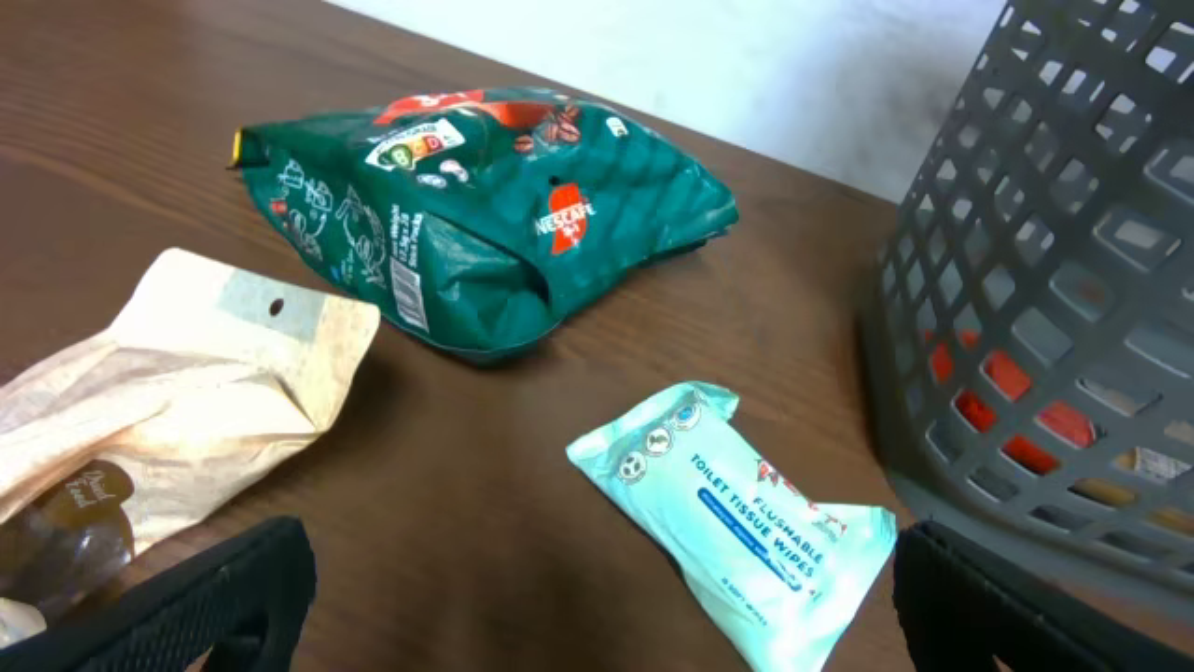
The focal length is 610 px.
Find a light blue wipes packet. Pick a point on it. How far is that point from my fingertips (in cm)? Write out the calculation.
Where the fingertips would meet: pixel (595, 551), depth: about 9.5 cm
Light blue wipes packet: pixel (780, 557), depth: about 22.0 cm
Forward = object depth - fingertip depth = 22.0 - 9.5 = 12.5 cm
Right of the fingertips: about 6.6 cm
Down from the fingertips: about 4.6 cm
Straight-line distance = sqrt(forward^2 + right^2 + down^2) = sqrt(12.5^2 + 6.6^2 + 4.6^2) = 14.9 cm
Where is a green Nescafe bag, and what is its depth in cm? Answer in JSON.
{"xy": [474, 204], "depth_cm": 27.6}
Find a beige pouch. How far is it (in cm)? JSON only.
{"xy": [163, 411], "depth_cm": 19.2}
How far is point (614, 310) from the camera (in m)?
0.364
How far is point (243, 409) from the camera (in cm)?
19.7
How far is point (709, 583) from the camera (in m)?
0.230
